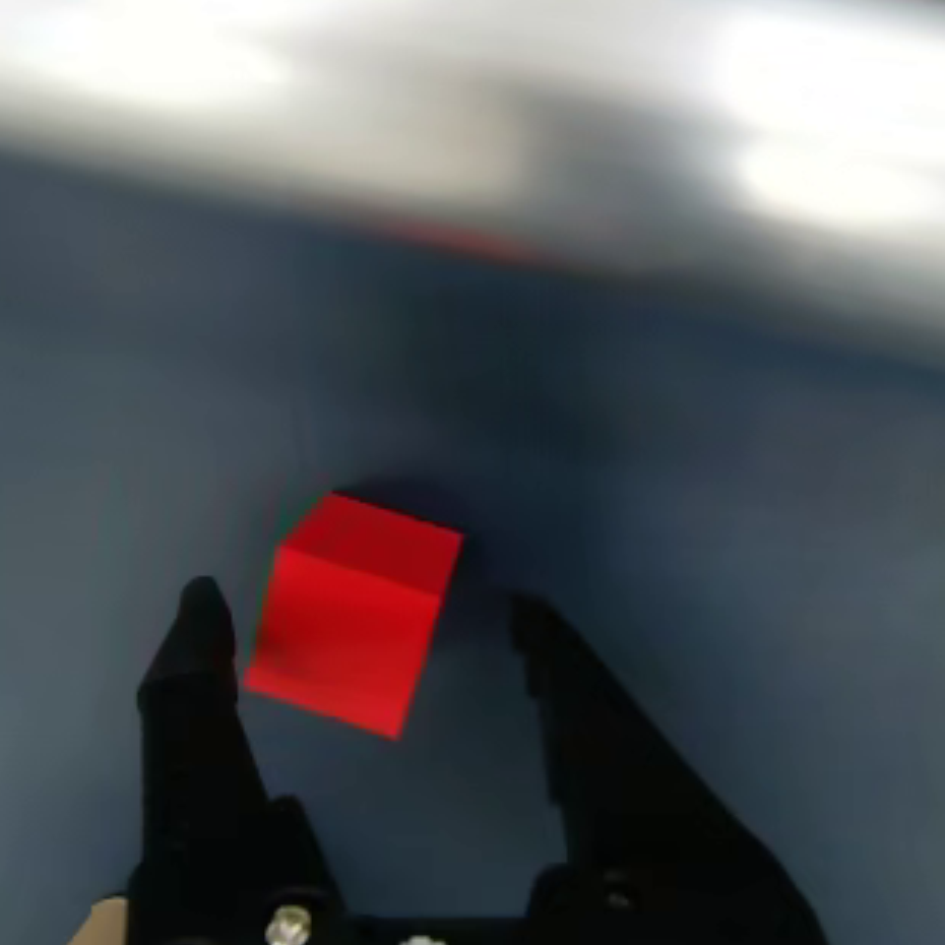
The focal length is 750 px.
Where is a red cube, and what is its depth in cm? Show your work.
Pixel: (345, 617)
Endpoints: (317, 712), (381, 511)
Size in the image = sqrt((381 - 317)^2 + (712 - 511)^2) = 211 px
True size ≈ 3.6 cm
Distance from the camera = focal length * true size / size in the image = 750 * 3.6 / 211 = 12.8 cm
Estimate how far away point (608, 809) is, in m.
0.09
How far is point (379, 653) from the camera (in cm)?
12.6
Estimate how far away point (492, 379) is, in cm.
14.2
